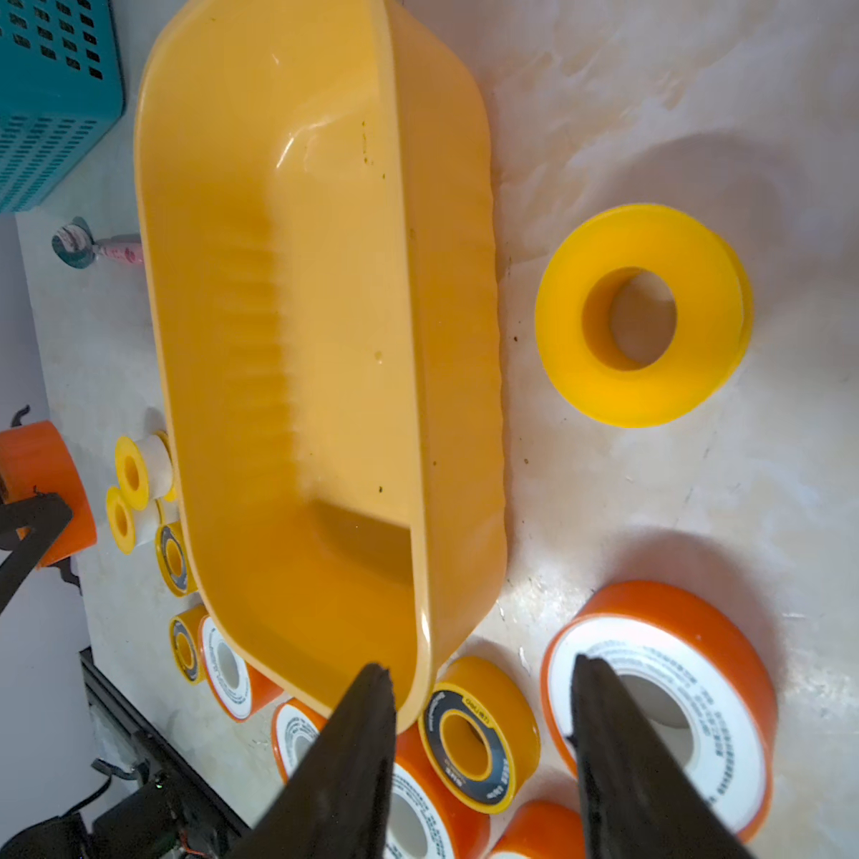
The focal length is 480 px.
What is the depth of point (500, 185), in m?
0.182
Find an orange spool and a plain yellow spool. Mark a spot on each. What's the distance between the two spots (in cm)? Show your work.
Orange spool: at (28, 454), depth: about 24.0 cm
Plain yellow spool: at (635, 240), depth: about 13.2 cm
Gap across the image: about 27.6 cm
Depth gap = 24.0 - 13.2 = 10.8 cm
Distance = sqrt(gap across the image^2 + depth gap^2) = sqrt(27.6^2 + 10.8^2) = 29.6 cm
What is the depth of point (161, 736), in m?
0.521
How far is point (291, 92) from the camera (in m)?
0.212
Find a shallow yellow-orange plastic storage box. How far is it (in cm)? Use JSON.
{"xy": [315, 129], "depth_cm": 23.2}
